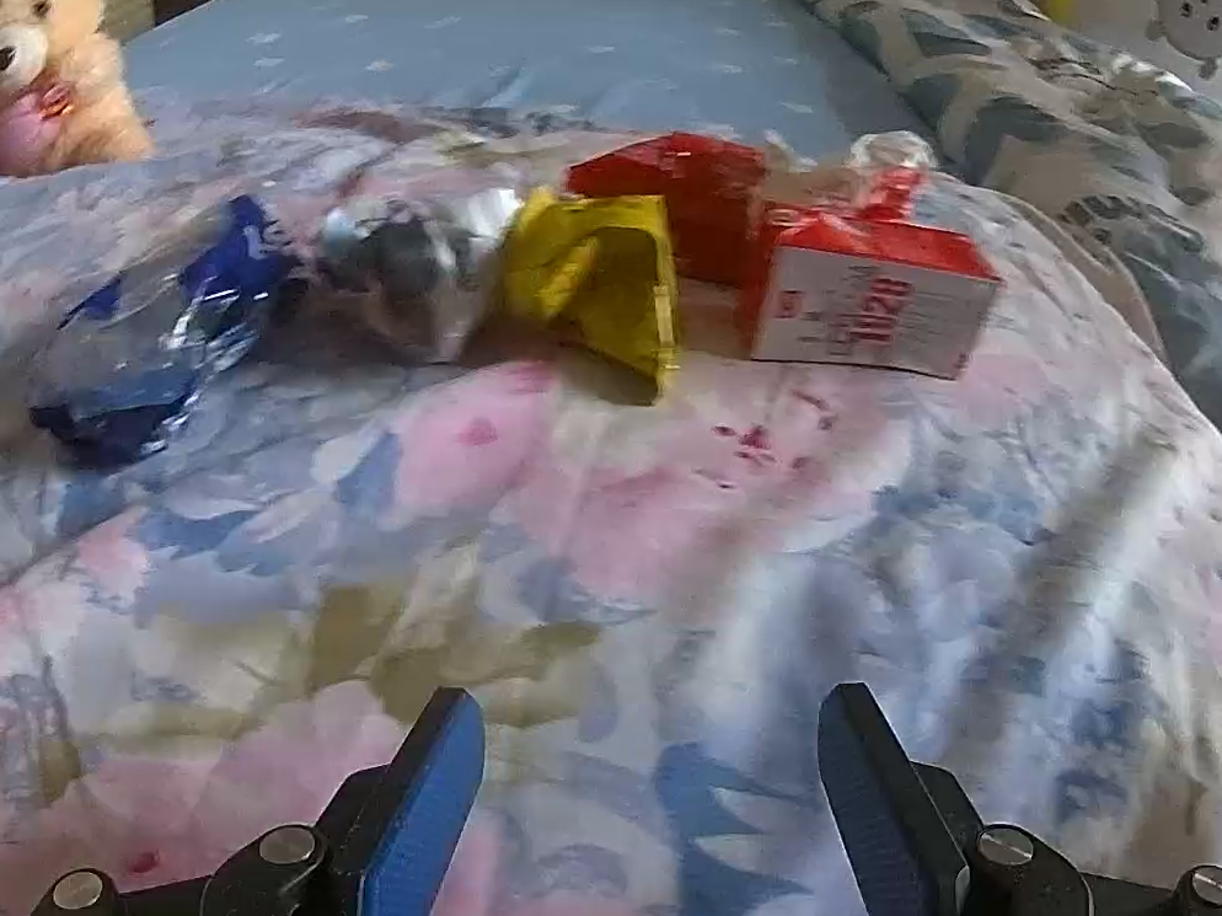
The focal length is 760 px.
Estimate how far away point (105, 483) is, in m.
0.183
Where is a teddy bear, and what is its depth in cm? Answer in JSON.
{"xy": [62, 118], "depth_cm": 33.1}
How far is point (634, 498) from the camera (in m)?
0.204
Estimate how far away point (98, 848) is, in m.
0.118
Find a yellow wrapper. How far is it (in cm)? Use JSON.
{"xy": [588, 268], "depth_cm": 21.8}
